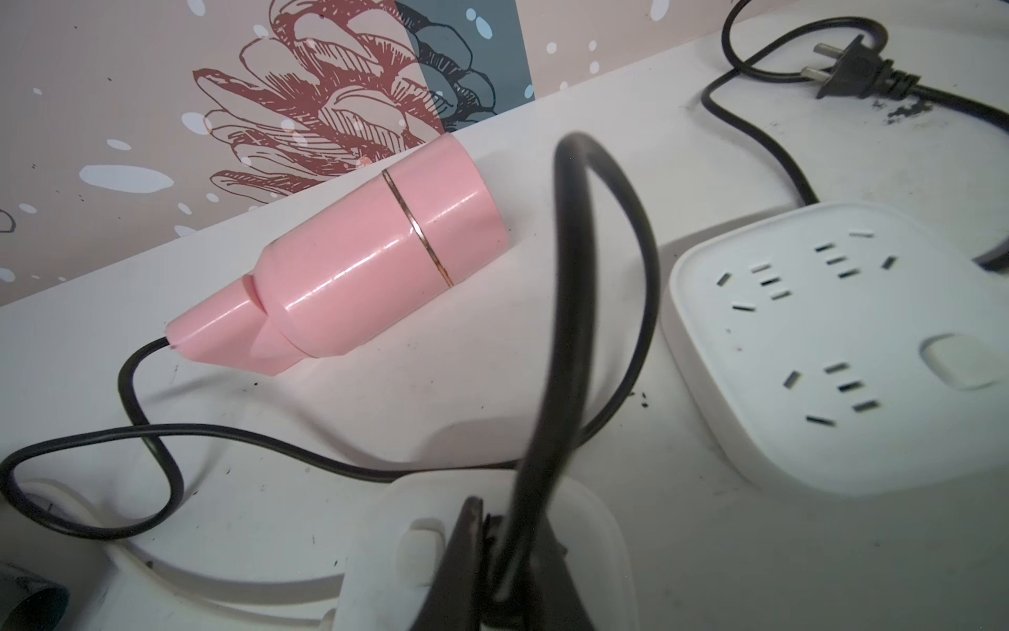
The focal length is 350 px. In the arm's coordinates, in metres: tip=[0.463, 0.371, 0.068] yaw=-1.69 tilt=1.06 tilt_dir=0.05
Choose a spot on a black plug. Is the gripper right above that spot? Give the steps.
Black plug: pixel (863, 75)
Where the gripper would land: (545, 528)
Gap right in the image ≈ 0.199 m
Gap up in the image ≈ 0.207 m
Image right, in the arm's axes = (cos(yaw), sin(yaw)) = (cos(-1.69), sin(-1.69)) = (-0.119, -0.993)
Image up, in the arm's axes = (-sin(yaw), cos(yaw)) = (0.993, -0.119)
Move = gap right · image right + gap up · image up = 0.199 · (-0.119, -0.993) + 0.207 · (0.993, -0.119) = (0.182, -0.222) m
Goal = tip + move = (0.463, 0.371) + (0.182, -0.222) = (0.645, 0.149) m
Length of the move = √(0.182² + (-0.222)²) = 0.287 m
Lined up (within 0.02 m)? 0.287 ≥ 0.02, so no
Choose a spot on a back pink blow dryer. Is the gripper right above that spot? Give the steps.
Back pink blow dryer: pixel (415, 231)
Where the gripper would land: (545, 528)
Gap right in the image ≈ -0.043 m
Gap up in the image ≈ 0.111 m
Image right, in the arm's axes = (cos(yaw), sin(yaw)) = (cos(-1.69), sin(-1.69)) = (-0.119, -0.993)
Image up, in the arm's axes = (-sin(yaw), cos(yaw)) = (0.993, -0.119)
Move = gap right · image right + gap up · image up = -0.043 · (-0.119, -0.993) + 0.111 · (0.993, -0.119) = (0.115, 0.029) m
Goal = tip + move = (0.463, 0.371) + (0.115, 0.029) = (0.578, 0.400) m
Length of the move = √(0.115² + 0.029²) = 0.119 m
Lined up (within 0.02 m)? 0.119 ≥ 0.02, so no
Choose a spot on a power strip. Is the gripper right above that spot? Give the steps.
Power strip: pixel (835, 327)
Where the gripper would land: (545, 528)
Gap right in the image ≈ 0.111 m
Gap up in the image ≈ 0.055 m
Image right, in the arm's axes = (cos(yaw), sin(yaw)) = (cos(-1.69), sin(-1.69)) = (-0.119, -0.993)
Image up, in the arm's axes = (-sin(yaw), cos(yaw)) = (0.993, -0.119)
Move = gap right · image right + gap up · image up = 0.111 · (-0.119, -0.993) + 0.055 · (0.993, -0.119) = (0.041, -0.117) m
Goal = tip + move = (0.463, 0.371) + (0.041, -0.117) = (0.504, 0.254) m
Length of the move = √(0.041² + (-0.117)²) = 0.124 m
Lined up (within 0.02 m)? 0.124 ≥ 0.02, so no
